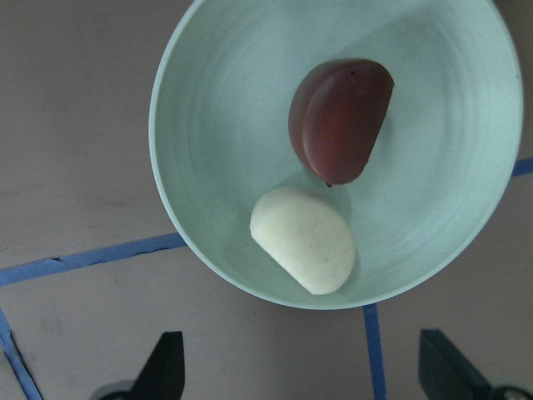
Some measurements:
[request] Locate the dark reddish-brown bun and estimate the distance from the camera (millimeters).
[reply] 337,119, 182 millimeters
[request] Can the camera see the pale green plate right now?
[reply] Yep.
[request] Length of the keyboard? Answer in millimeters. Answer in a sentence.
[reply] I don't see a keyboard.
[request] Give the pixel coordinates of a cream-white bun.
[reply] 304,238
